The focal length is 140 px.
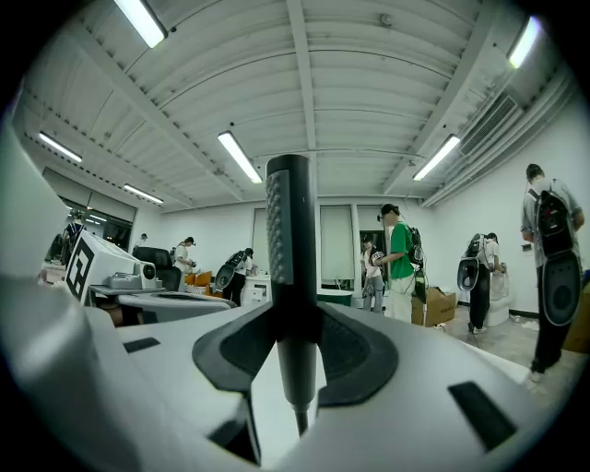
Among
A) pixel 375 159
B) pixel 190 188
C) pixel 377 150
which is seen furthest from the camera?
pixel 190 188

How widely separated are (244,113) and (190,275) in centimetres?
389.6

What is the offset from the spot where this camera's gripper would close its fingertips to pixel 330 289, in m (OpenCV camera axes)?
(0.797, 1.263, 3.053)

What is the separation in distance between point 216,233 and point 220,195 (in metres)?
1.109

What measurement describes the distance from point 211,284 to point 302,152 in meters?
3.271

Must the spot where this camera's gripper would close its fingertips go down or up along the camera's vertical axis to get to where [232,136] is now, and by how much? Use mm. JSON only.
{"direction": "up", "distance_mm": 1284}

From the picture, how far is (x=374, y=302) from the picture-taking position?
2.236m

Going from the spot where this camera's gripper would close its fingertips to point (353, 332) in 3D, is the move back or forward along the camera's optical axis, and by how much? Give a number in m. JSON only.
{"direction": "back", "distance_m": 0.043}

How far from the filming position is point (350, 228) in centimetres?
337.8

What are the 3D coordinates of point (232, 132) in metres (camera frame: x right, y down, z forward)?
(-0.965, -1.520, 1.698)

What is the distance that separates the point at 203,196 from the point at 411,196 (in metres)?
5.825

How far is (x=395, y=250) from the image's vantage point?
1.331 meters

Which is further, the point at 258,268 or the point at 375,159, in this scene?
the point at 258,268

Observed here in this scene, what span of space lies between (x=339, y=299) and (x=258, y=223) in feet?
8.890

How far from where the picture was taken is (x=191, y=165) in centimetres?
229.8

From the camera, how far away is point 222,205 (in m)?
3.880

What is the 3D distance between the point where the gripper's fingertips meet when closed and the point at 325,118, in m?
2.197

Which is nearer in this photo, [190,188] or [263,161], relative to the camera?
[263,161]

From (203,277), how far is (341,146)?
4.301m

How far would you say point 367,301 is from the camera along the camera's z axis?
2.310 meters

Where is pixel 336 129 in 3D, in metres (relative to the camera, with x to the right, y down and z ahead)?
(0.562, -1.527, 1.717)

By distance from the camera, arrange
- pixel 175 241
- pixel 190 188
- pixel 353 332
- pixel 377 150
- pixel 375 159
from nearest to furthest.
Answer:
1. pixel 353 332
2. pixel 377 150
3. pixel 375 159
4. pixel 190 188
5. pixel 175 241

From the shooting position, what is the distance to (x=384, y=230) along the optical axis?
326.3 centimetres

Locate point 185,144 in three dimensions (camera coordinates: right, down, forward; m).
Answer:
(-1.764, -1.420, 1.619)

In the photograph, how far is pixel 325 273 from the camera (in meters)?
3.241

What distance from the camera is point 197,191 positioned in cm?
332.2
